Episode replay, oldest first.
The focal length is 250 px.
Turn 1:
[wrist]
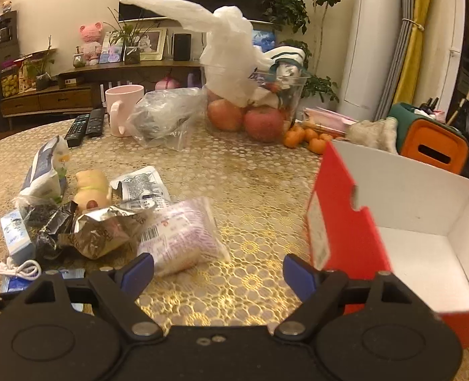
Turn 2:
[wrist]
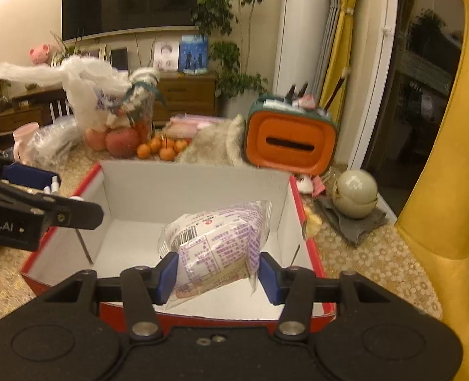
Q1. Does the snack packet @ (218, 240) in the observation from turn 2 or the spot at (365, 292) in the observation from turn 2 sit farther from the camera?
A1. It's the snack packet @ (218, 240) in the observation from turn 2.

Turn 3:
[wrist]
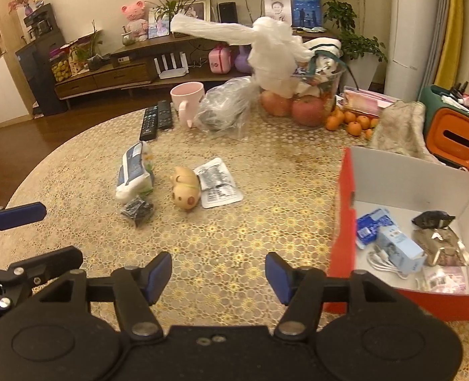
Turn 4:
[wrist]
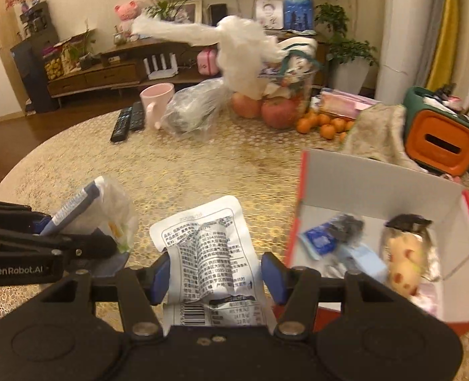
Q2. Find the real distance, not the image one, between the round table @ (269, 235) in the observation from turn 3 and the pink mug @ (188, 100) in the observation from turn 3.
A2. Estimated: 36.0 cm.

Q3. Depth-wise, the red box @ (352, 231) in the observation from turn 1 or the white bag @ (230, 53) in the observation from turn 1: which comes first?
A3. The nearer one is the red box.

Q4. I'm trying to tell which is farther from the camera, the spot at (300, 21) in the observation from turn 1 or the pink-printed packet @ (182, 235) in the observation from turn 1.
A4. The spot at (300, 21) in the observation from turn 1 sits farther back.

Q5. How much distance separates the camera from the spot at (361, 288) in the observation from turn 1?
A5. I'd say 8.1 cm.

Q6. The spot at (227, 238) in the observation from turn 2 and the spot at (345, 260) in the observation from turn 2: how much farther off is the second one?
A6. Around 22.3 cm deeper.

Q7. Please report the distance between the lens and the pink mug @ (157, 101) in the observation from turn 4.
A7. That's 52.9 cm.

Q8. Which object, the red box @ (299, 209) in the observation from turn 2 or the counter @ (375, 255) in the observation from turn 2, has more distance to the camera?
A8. The counter, it's more distant.

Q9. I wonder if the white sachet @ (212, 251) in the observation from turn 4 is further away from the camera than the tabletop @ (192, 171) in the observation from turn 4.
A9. No

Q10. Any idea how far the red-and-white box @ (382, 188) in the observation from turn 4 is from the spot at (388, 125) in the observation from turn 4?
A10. Estimated: 21.7 cm.

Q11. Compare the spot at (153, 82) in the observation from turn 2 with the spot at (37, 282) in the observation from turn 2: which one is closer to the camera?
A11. The spot at (37, 282) in the observation from turn 2 is closer to the camera.

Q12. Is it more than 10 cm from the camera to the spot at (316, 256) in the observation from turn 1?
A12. Yes

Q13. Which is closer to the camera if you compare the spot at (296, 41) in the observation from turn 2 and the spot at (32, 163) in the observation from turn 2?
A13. The nearer one is the spot at (32, 163) in the observation from turn 2.

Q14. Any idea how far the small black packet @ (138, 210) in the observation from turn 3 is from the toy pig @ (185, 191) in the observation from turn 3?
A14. Approximately 8.8 cm.

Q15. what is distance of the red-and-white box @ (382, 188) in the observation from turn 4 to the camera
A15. I'd say 32.4 cm.

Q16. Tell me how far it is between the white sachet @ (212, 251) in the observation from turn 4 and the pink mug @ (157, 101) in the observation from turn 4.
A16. Around 48.8 cm.

